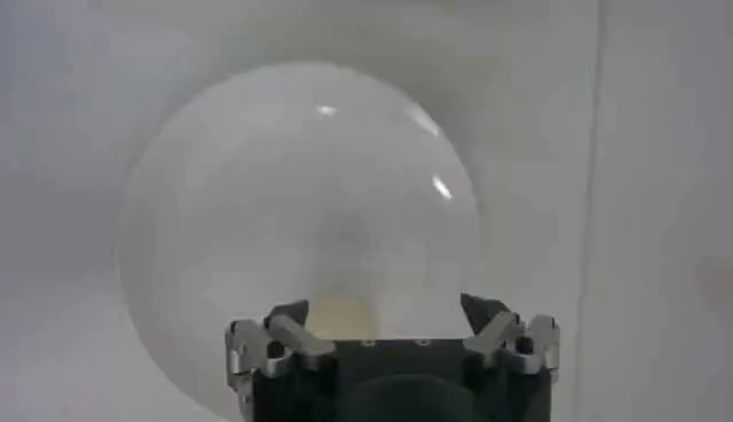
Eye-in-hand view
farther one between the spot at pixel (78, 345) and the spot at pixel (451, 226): The spot at pixel (451, 226).
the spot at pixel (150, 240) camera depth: 29.1 cm.
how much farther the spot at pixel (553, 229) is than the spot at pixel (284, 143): 10.2 cm.
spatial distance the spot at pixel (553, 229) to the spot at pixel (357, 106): 26.8 cm.
